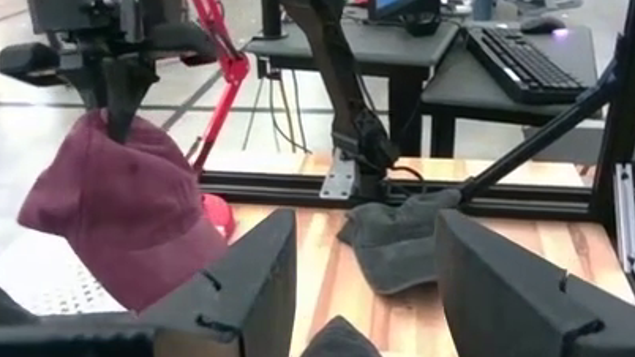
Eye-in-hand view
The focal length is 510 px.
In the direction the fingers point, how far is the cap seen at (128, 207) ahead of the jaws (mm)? Roughly 299 mm.
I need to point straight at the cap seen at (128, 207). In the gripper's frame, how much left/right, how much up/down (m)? 0.179 m to the left, 0.150 m down.
